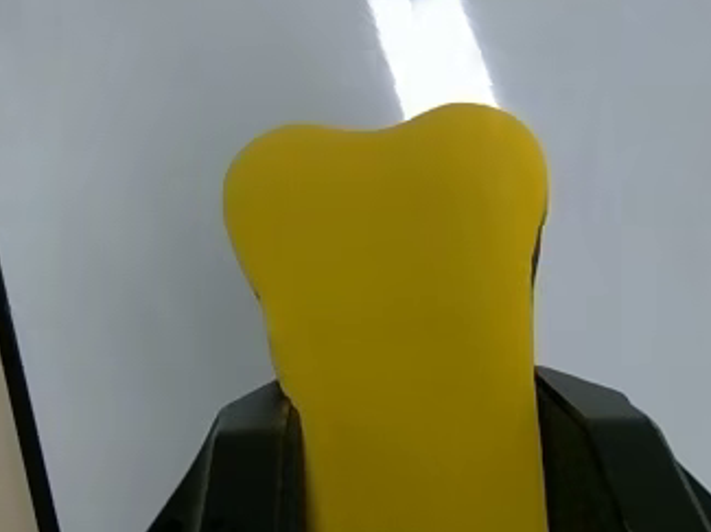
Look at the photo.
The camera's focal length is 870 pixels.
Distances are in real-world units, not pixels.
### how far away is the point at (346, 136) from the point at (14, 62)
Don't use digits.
fourteen centimetres

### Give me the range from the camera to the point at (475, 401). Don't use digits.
eight centimetres

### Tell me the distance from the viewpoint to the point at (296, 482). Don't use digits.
eight centimetres

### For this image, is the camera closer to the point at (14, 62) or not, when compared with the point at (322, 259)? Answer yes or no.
no

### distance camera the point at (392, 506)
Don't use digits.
eight centimetres

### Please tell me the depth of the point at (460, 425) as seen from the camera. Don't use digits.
eight centimetres

